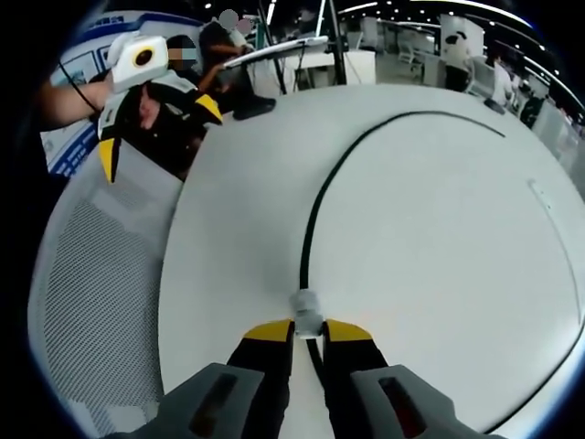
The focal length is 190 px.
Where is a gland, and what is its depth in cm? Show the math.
Location: (306, 312)
Endpoints: (294, 316), (320, 312)
Size in the image = sqrt((320 - 294)^2 + (316 - 312)^2) = 26 px
Actual size ≈ 1.6 cm
Distance from the camera = focal length * actual size / size in the image = 190 * 1.6 / 26 = 11.7 cm
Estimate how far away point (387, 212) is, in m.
0.171
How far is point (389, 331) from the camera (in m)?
0.114
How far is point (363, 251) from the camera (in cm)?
15.4
